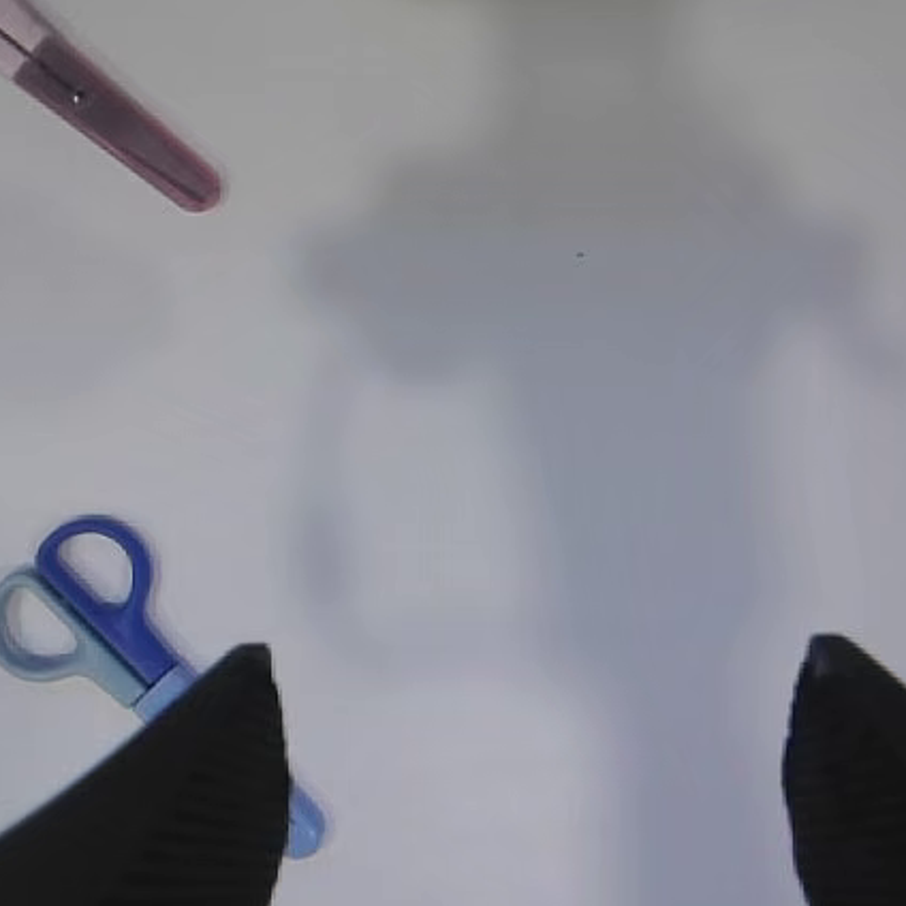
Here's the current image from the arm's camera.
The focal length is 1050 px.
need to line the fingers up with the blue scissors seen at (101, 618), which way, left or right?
left
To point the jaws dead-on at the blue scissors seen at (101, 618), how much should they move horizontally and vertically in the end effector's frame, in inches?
left: 5.0 inches, down: 4.1 inches
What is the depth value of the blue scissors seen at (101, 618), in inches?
12.4 inches
